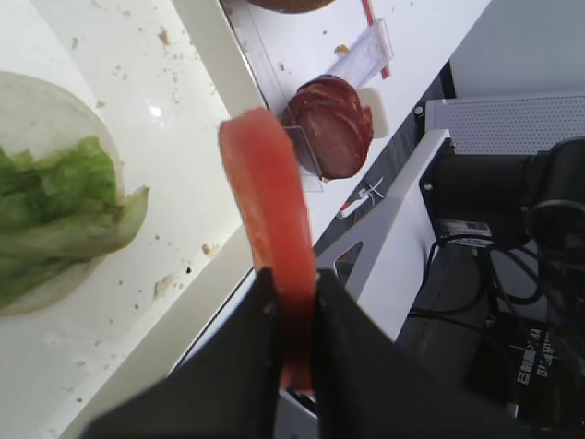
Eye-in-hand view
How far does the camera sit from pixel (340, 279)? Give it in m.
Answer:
~0.497 meters
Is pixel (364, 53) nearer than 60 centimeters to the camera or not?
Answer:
yes
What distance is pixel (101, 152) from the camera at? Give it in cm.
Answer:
~18.9 centimeters
